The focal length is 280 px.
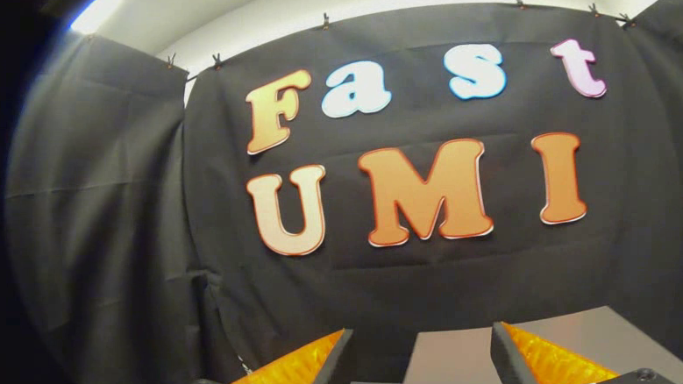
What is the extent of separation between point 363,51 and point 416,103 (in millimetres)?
319

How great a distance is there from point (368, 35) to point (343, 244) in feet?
2.73

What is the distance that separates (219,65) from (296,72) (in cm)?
54.9

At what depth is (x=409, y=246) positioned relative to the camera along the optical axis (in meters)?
0.77

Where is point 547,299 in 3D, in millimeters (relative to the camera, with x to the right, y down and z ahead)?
(578, 363, 601)

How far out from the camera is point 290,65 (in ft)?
3.27

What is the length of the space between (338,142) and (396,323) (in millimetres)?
672

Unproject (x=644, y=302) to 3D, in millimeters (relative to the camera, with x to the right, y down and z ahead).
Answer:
(958, 419, 432)

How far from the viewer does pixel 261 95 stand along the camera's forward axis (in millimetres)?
1028

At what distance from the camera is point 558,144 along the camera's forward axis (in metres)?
0.61

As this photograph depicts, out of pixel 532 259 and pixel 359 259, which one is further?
pixel 359 259

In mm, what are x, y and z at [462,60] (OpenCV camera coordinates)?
(343, -488, 737)

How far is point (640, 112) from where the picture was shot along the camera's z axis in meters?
0.48

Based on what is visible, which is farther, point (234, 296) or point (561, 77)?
point (234, 296)

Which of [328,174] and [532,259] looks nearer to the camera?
[532,259]

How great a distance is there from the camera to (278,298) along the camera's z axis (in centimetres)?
96.3

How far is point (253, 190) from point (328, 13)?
919mm

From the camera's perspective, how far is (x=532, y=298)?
62.1cm

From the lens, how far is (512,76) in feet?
2.21

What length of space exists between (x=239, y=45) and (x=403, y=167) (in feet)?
3.92

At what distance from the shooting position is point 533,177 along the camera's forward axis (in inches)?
25.23
